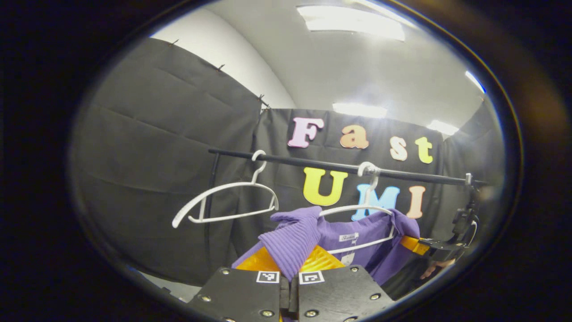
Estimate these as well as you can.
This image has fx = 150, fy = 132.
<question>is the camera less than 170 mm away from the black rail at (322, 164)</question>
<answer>Nope.</answer>
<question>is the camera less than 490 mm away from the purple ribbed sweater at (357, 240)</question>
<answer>Yep.</answer>
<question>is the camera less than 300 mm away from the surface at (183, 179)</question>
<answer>Nope.</answer>
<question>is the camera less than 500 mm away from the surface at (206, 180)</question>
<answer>Nope.</answer>
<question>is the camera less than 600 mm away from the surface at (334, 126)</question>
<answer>Nope.</answer>
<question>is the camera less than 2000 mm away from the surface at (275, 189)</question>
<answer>Yep.</answer>
